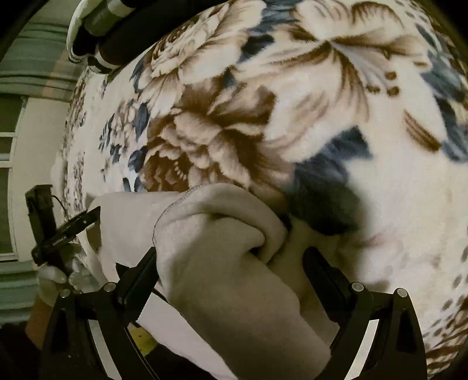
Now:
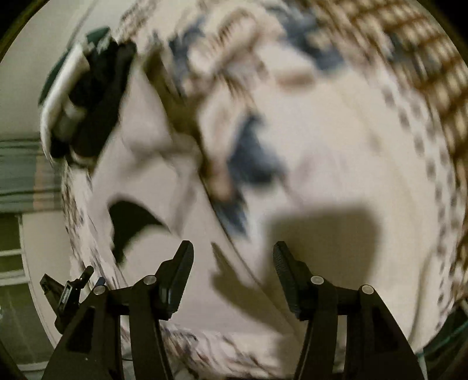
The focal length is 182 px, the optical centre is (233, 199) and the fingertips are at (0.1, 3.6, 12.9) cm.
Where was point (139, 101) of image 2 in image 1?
[203, 16]
